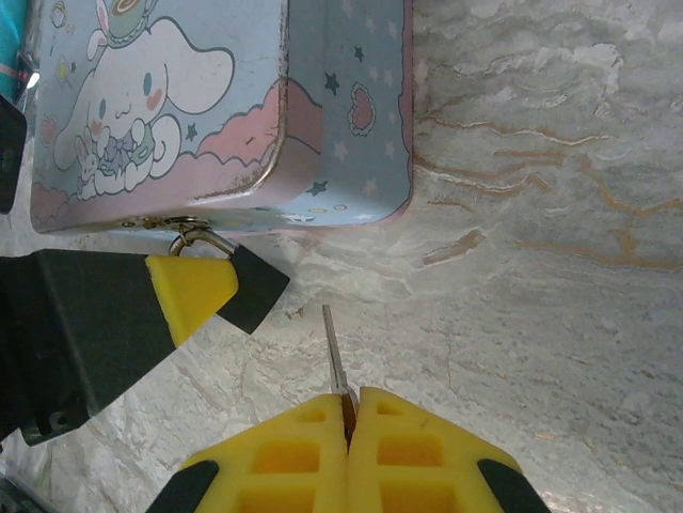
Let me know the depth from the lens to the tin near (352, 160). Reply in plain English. In this image, the depth of the tin near (352, 160) is roughly 12.6 cm.
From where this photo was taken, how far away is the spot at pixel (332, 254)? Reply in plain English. Looking through the camera, the spot at pixel (332, 254) is about 18.4 cm away.
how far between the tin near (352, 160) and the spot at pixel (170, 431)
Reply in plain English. distance from the tin near (352, 160) to the spot at pixel (170, 431) is roughly 21.0 cm
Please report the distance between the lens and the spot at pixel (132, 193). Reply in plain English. Along the camera's viewing axis, the spot at pixel (132, 193) is 14.4 cm out.
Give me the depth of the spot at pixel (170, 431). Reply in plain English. The spot at pixel (170, 431) sits 24.8 cm from the camera.
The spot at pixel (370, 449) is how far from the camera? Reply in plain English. From the lens, the spot at pixel (370, 449) is about 6.7 cm away.
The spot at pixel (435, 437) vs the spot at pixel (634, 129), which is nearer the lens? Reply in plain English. The nearer to the camera, of the spot at pixel (435, 437) and the spot at pixel (634, 129), is the spot at pixel (435, 437).
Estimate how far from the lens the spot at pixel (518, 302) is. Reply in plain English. The spot at pixel (518, 302) appears at a camera distance of 13.6 cm.
